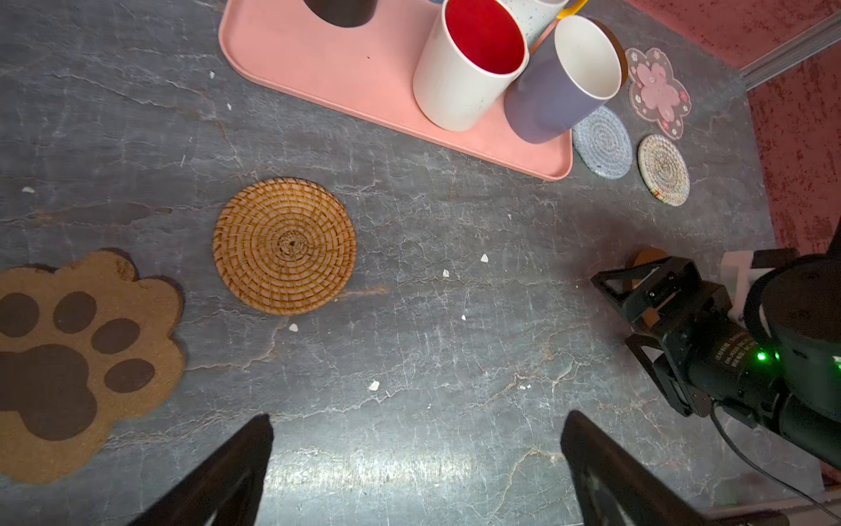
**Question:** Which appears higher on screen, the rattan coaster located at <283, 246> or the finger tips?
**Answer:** The rattan coaster located at <283, 246>

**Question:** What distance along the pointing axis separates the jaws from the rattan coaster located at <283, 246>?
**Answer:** Approx. 16cm

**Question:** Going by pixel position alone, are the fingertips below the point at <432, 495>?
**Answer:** No

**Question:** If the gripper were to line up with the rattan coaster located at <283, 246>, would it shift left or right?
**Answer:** Left

